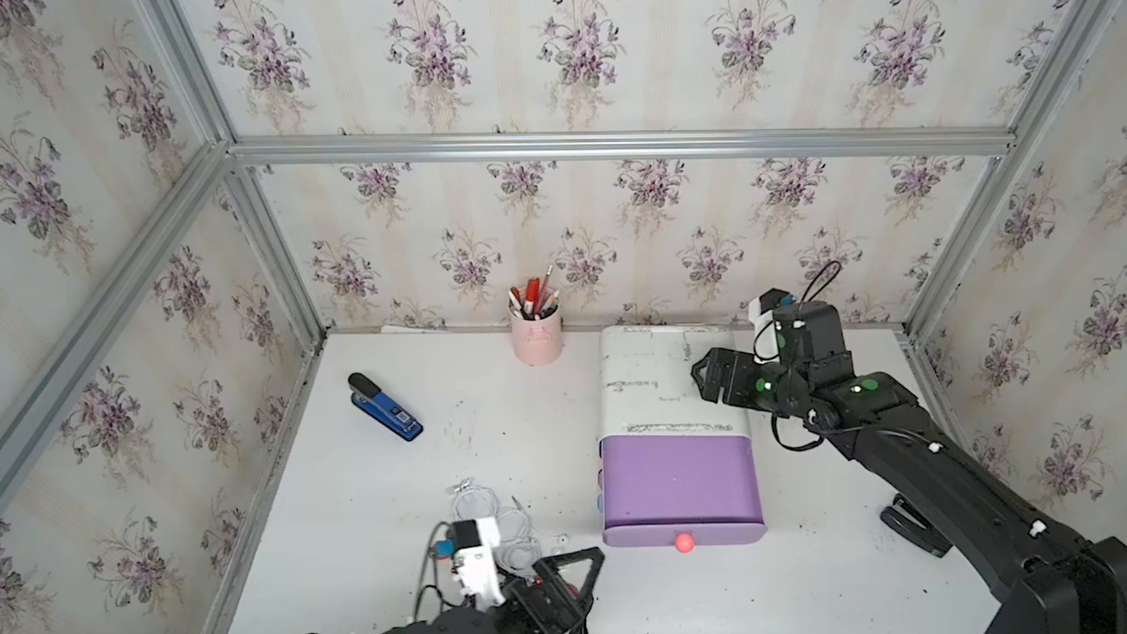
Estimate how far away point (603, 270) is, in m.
1.180
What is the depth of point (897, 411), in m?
0.580
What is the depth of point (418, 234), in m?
1.108
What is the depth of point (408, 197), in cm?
105.5
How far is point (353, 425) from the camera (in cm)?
109.3
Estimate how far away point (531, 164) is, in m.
1.020
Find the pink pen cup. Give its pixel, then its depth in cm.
(537, 339), 111.6 cm
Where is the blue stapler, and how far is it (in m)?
(368, 397), 1.071 m
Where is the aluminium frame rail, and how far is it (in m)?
(245, 150), 0.949 m
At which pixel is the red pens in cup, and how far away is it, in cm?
(531, 301), 113.1 cm
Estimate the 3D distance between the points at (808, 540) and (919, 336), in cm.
56.5
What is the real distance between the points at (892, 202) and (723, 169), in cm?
30.3
